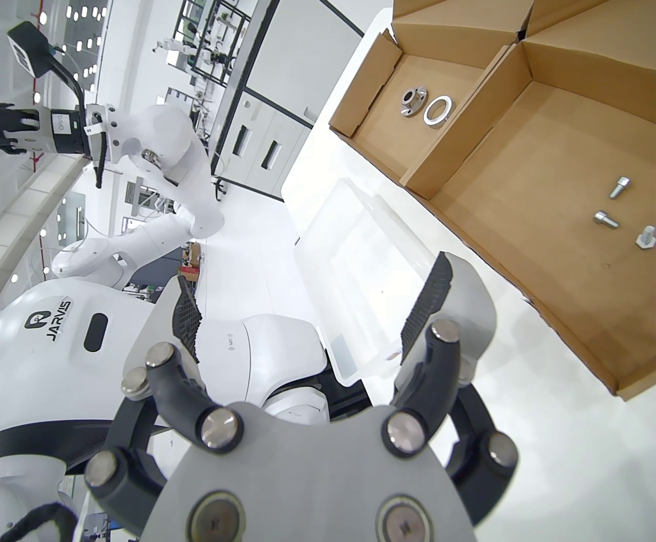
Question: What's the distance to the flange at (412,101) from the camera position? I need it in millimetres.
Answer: Estimated at 441 millimetres.

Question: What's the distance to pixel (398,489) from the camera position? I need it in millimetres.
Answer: Estimated at 48 millimetres.

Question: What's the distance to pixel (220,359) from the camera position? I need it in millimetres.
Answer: Estimated at 473 millimetres.

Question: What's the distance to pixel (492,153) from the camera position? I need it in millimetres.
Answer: Estimated at 321 millimetres.

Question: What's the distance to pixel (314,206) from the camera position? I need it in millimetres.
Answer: Estimated at 715 millimetres.

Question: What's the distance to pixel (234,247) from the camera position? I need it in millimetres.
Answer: Estimated at 4029 millimetres.

